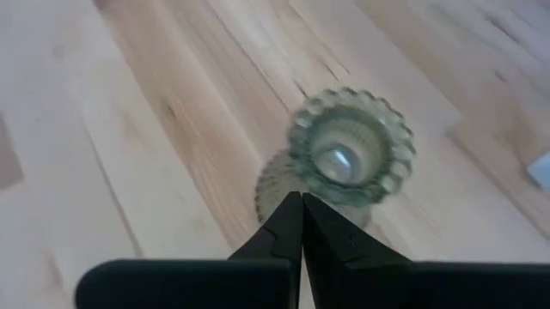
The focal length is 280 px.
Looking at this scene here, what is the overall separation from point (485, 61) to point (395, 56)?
0.065 meters

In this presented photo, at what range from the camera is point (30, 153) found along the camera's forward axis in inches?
7.21

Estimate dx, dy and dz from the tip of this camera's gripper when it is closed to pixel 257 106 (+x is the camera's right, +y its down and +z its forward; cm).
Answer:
(-2.3, -5.3, 8.4)

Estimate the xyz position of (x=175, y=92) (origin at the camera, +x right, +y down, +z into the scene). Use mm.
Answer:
(-71, -45, 198)

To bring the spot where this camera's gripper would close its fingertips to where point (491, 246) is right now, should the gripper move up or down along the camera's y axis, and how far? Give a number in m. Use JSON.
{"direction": "down", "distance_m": 0.033}

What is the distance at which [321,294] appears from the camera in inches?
2.90

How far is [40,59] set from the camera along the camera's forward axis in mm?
208

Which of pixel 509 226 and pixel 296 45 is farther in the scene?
pixel 296 45

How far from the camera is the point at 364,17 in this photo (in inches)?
8.62

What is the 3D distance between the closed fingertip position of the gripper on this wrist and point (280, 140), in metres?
0.081

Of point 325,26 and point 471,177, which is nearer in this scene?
point 471,177

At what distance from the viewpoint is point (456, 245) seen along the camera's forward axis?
0.159 metres

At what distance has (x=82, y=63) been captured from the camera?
20.7cm

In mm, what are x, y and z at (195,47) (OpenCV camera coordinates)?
(-61, -82, 211)

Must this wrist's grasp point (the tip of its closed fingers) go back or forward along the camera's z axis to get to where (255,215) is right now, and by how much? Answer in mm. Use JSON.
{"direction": "forward", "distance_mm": 57}

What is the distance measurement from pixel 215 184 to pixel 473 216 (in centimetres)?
15.6

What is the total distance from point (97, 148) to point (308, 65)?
156 millimetres

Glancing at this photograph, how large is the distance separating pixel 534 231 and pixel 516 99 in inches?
3.54

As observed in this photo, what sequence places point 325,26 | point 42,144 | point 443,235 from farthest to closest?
point 325,26 > point 42,144 > point 443,235

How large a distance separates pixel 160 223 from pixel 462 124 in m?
0.204

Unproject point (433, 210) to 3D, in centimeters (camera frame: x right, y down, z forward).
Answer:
(9.4, 3.2, 16.6)

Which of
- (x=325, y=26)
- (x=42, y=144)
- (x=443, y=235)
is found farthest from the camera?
(x=325, y=26)

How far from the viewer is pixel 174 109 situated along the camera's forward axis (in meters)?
0.193

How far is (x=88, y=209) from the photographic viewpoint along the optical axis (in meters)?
0.170

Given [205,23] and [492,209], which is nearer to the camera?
[492,209]

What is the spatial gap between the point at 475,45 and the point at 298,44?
0.434 feet

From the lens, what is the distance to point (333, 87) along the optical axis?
0.198 meters
